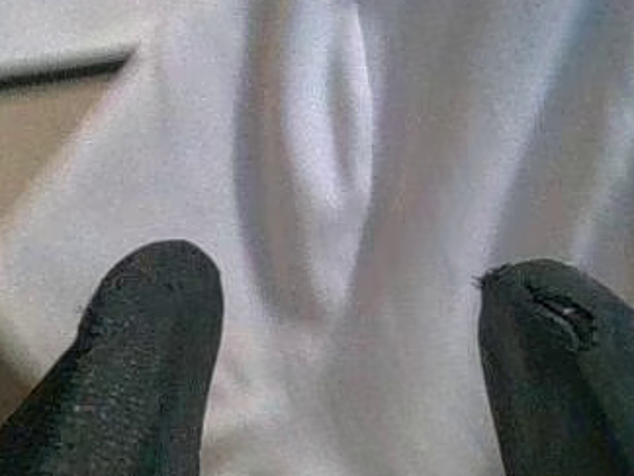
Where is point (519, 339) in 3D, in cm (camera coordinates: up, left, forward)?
(-1.1, -2.2, 8.6)

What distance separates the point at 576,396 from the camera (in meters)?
0.07

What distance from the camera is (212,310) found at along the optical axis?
3.42 inches

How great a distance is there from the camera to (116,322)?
0.246 ft

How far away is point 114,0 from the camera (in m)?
0.45

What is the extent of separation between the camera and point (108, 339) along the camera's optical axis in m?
0.07

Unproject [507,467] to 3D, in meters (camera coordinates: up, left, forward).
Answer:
(-0.026, -0.022, 0.091)

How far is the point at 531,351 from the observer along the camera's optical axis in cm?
8.4

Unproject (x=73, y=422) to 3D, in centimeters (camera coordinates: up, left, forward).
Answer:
(-1.5, 2.0, 6.3)

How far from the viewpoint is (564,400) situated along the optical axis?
0.08m

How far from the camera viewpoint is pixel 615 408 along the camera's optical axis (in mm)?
68

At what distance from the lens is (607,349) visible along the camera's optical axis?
0.243ft
